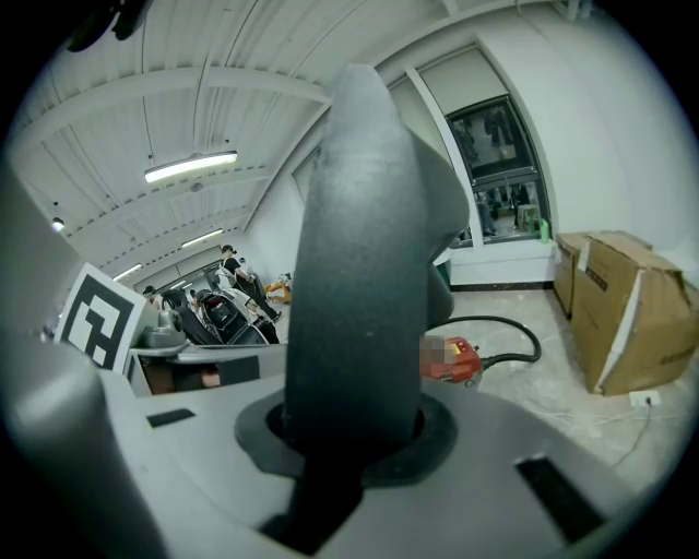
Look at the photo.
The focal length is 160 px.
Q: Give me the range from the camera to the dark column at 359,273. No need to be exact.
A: 6 cm
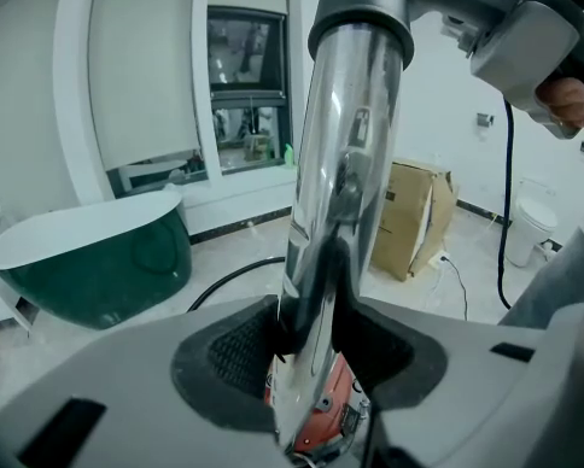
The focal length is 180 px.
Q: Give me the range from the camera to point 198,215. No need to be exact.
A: 135 cm
